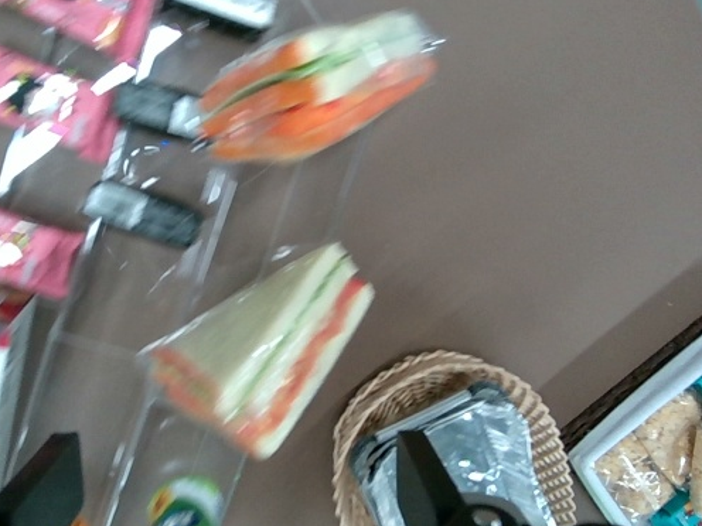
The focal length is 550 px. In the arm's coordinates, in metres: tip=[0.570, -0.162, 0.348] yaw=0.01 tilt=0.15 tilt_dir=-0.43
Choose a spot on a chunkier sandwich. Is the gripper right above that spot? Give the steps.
Chunkier sandwich: at (245, 368)
Spot straight below the gripper: (217, 235)
Gap right in the picture: about 0.008 m
Gap up in the picture: about -0.027 m
Picture right, in the arm's axes = (cos(yaw), sin(yaw)) = (cos(0.01), sin(0.01)) = (1.000, 0.010)
Picture up, in the arm's axes = (-sin(yaw), cos(yaw)) = (-0.010, 1.000)
Move = gap right * picture right + gap up * picture up = 0.008 * (1.000, 0.010) + (-0.027) * (-0.010, 1.000) = (0.008, -0.027) m
Target = tip + move = (0.570, -0.162) + (0.008, -0.027) = (0.578, -0.189) m
Distance to move = sqrt(0.008^2 + (-0.027)^2) = 0.028 m
Lined up (within 0.02 m)? 0.028 >= 0.02, so no
